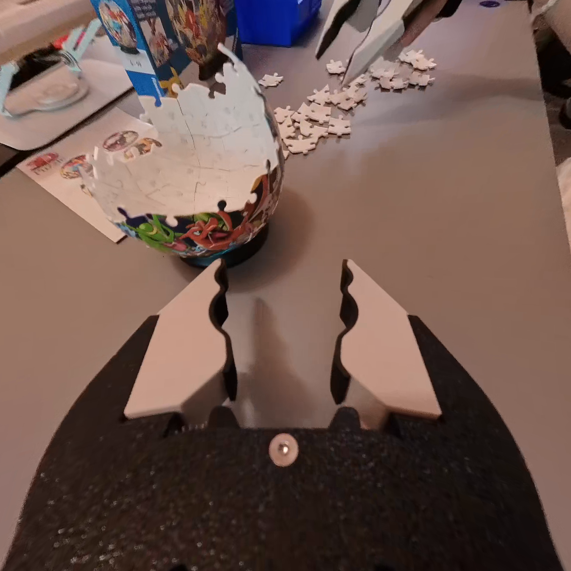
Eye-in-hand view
Ranking the point at (568, 194) and the point at (253, 568) by depth, the farther comes out as the point at (568, 194).
The distance from the point at (505, 235) to the point at (291, 11) is four hundred fifty millimetres.
The range from the camera to the point at (348, 373) is seventy millimetres.
The photo places the point at (505, 235) at a depth of two hundred seven millimetres.
The depth of the point at (152, 287) is two hundred three millimetres.
